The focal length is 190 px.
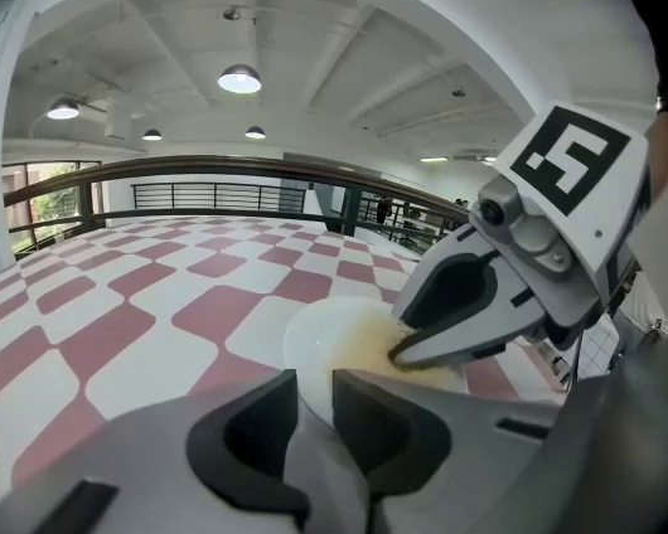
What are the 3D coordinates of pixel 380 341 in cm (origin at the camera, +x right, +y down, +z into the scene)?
(3.4, 5.5, 13.3)

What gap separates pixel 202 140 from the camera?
4.203 m

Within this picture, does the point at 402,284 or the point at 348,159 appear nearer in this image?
the point at 402,284

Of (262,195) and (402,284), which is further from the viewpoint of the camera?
(262,195)

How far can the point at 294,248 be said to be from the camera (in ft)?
1.261

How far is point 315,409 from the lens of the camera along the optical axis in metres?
0.098

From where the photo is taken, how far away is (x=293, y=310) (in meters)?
0.191

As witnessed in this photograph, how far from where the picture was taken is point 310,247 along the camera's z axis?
41.0 centimetres

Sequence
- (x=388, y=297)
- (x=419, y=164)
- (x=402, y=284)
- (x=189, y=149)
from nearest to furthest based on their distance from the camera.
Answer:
(x=388, y=297) < (x=402, y=284) < (x=189, y=149) < (x=419, y=164)

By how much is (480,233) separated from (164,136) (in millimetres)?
7162

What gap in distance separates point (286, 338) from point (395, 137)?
283.16 inches

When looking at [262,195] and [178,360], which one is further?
[262,195]

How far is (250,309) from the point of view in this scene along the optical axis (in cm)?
17.7

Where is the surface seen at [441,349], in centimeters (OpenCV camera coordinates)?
(6.8, 5.0, 10.6)

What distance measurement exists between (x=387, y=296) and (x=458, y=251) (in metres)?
0.142

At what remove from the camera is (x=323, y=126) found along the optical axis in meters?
5.043

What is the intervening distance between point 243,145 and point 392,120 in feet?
13.978

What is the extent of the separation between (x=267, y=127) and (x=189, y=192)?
311.9 cm

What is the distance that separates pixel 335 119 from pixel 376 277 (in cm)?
648.0

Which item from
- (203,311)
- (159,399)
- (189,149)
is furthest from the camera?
(189,149)

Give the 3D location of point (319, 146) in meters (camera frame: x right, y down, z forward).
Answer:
(-0.377, -3.708, 5.341)

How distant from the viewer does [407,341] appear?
0.125m

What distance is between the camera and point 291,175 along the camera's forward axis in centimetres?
77.4
